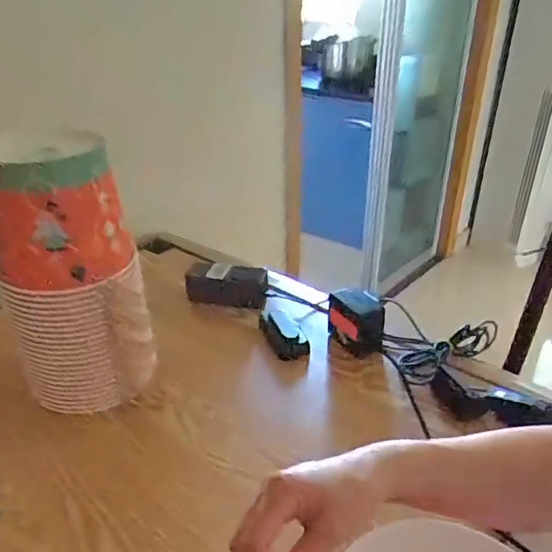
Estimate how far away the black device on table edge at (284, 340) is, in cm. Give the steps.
Edge pixels: (265, 311), (299, 359)
Actual span ≈ 8.6 cm
Apparent span = √((299 - 265)² + (359 - 311)²) = 59 px
Focal length ≈ 540 px
Depth = focal length × actual span / apparent span = 540 × 8.6 / 59 = 78.7 cm
